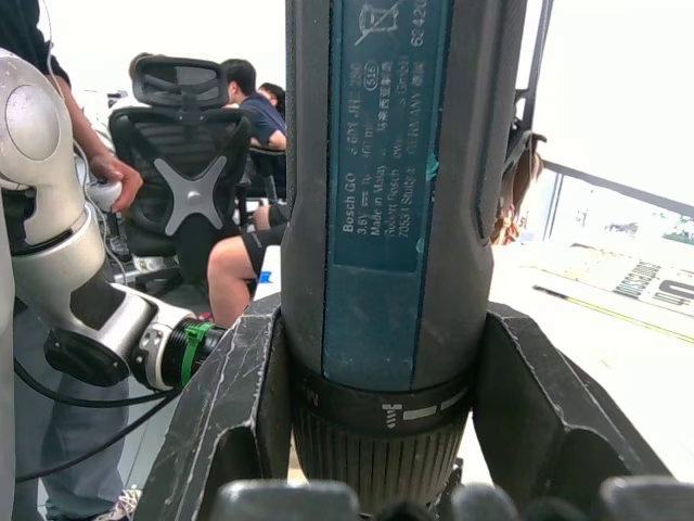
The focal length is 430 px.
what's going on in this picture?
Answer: a dark bosch tool is held upright between black gripper jaws, with a white robot arm, an office chair and a few people behind it.
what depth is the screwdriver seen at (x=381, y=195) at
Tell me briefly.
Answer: In camera coordinates, the screwdriver seen at (x=381, y=195) has a depth of 6.3 cm.
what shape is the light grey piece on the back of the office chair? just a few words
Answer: like an x
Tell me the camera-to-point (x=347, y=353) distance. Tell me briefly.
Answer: Along the camera's viewing axis, point (x=347, y=353) is 7.2 cm out.
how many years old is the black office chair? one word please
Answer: unknown
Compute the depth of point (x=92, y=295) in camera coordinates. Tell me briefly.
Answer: The depth of point (x=92, y=295) is 29.2 cm.
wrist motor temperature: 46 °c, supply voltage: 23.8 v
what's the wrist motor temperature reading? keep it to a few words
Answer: 46 °c
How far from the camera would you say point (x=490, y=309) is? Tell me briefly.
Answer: The z-distance from the camera to point (x=490, y=309) is 8.1 cm.
